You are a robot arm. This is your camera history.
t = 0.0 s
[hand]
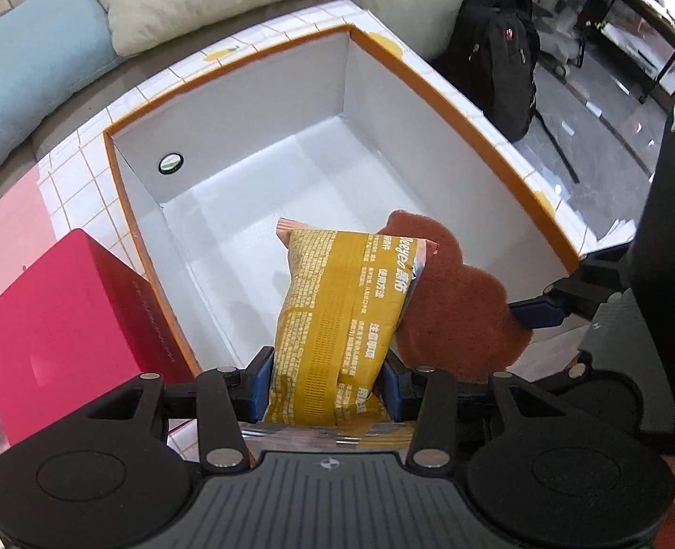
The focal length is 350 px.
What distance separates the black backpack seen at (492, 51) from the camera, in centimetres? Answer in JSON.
{"value_cm": 56.9}
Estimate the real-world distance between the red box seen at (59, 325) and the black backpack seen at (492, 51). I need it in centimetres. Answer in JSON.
{"value_cm": 80.1}
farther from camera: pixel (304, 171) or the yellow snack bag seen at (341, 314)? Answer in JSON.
{"value": "pixel (304, 171)"}
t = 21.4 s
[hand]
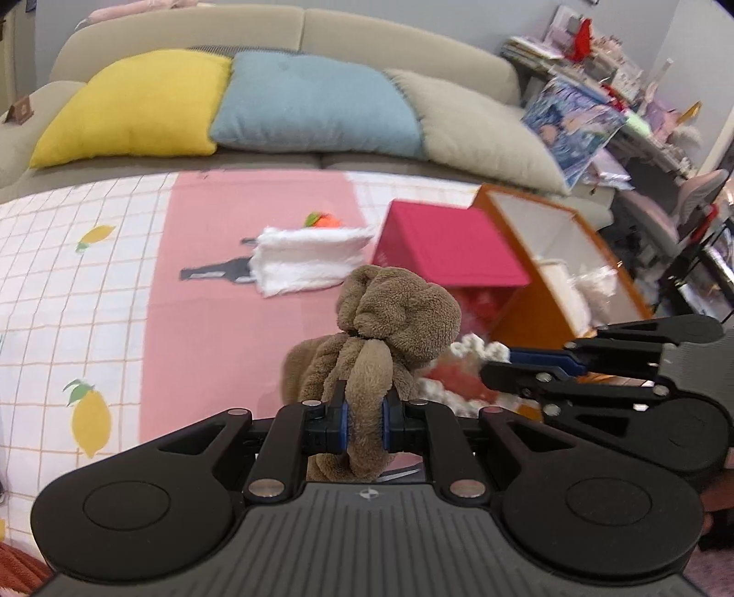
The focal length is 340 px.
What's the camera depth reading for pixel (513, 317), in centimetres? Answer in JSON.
{"value_cm": 36.0}
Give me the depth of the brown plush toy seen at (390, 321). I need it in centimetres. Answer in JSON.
{"value_cm": 15.7}
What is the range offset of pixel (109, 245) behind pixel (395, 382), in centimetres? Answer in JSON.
{"value_cm": 19.5}
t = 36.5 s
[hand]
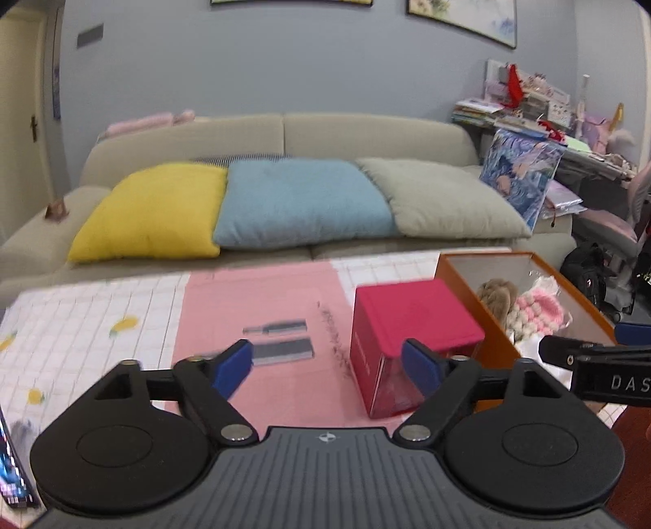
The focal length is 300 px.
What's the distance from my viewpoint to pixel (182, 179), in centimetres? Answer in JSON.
{"value_cm": 72.3}
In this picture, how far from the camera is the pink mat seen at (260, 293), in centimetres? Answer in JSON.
{"value_cm": 52.1}
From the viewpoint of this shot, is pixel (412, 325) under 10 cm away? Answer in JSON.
{"value": false}
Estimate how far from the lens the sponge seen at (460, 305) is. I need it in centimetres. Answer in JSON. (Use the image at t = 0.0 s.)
{"value_cm": 18.9}
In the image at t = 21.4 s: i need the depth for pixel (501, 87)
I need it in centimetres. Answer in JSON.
{"value_cm": 118.6}
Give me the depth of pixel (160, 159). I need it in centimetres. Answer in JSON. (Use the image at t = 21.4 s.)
{"value_cm": 49.1}
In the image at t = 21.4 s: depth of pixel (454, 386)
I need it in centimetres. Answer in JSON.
{"value_cm": 19.6}
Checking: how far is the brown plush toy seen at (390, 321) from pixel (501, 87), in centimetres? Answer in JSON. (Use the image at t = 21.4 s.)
{"value_cm": 152.0}
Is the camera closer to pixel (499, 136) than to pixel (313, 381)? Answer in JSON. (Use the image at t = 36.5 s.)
{"value": false}
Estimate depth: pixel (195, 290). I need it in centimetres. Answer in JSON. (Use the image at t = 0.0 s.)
{"value_cm": 26.1}
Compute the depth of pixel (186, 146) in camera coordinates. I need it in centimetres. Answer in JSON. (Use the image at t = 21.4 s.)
{"value_cm": 47.8}
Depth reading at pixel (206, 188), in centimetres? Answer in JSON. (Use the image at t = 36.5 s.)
{"value_cm": 71.1}
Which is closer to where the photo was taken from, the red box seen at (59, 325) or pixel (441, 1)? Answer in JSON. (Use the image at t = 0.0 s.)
{"value": "red box seen at (59, 325)"}
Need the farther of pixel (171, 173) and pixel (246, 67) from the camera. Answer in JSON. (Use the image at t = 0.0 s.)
{"value": "pixel (171, 173)"}
